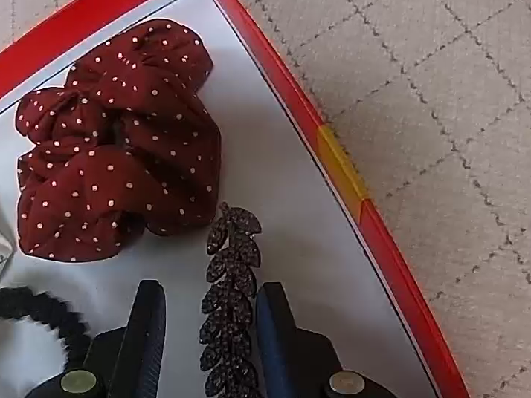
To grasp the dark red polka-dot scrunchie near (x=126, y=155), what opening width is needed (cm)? Around 6.4 cm across.
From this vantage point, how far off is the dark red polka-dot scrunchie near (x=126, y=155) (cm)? Roughly 13.3 cm from the viewpoint.
